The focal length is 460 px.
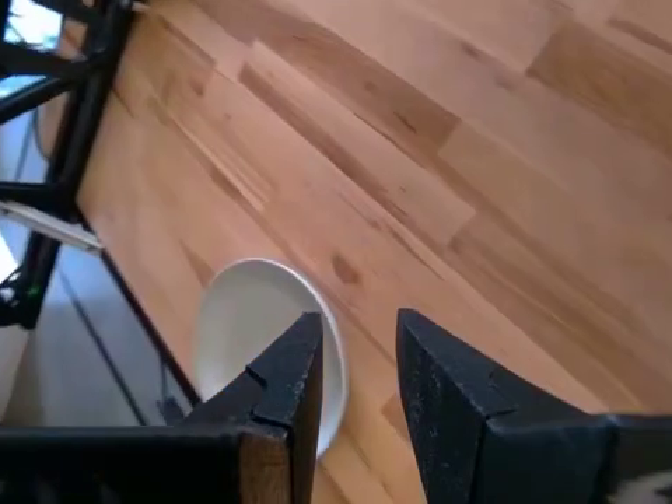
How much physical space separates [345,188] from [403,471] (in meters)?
0.240

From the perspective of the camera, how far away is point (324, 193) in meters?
0.405

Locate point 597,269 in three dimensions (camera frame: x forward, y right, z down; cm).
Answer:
(28.6, 16.1, 1.1)

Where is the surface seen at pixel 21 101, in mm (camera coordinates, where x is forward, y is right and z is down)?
(545, -394, -189)

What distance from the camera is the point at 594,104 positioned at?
0.928ft

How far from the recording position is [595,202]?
11.22 inches

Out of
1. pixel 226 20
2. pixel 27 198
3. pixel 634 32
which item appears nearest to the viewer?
pixel 634 32

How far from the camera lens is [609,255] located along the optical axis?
0.926ft

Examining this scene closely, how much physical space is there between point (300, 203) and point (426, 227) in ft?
0.418

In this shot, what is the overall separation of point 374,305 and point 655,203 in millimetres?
203

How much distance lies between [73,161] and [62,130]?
5.4 cm

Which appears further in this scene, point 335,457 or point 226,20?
point 226,20

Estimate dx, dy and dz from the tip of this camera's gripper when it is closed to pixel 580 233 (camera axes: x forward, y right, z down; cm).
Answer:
(18.1, 14.8, -3.0)

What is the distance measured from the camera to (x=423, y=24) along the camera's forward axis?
34.4 centimetres

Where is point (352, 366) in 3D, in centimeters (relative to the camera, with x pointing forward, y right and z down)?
(39.5, 1.4, 9.9)

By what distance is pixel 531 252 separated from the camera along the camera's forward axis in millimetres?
308

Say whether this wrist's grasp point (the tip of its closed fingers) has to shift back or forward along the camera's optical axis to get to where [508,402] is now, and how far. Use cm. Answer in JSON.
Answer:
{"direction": "back", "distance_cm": 4.5}

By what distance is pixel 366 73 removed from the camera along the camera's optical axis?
0.375 metres

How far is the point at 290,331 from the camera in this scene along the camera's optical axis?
0.090 meters

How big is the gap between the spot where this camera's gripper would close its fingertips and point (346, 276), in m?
0.286

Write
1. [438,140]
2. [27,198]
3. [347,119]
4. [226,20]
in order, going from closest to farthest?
1. [438,140]
2. [347,119]
3. [226,20]
4. [27,198]

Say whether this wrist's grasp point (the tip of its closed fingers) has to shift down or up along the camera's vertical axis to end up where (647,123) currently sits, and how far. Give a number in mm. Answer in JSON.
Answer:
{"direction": "up", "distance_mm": 93}

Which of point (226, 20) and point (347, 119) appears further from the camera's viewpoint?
point (226, 20)

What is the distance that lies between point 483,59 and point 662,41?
101 mm

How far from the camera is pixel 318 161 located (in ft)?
1.335

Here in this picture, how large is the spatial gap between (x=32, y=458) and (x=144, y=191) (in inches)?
23.25
